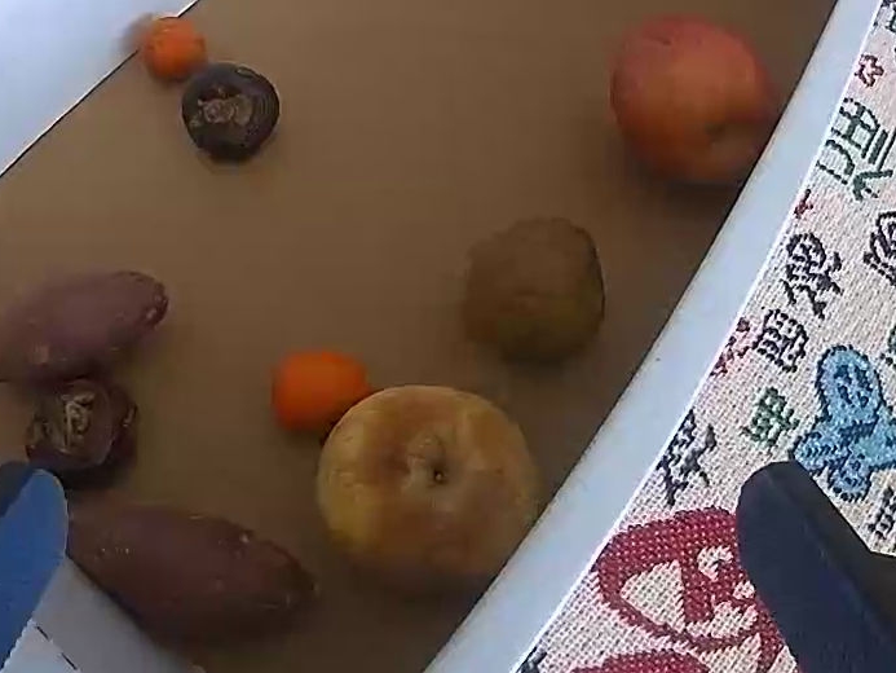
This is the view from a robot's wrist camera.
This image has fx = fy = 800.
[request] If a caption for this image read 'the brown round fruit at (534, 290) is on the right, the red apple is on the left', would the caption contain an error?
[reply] Yes.
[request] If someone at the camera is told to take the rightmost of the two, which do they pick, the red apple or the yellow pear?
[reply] The red apple.
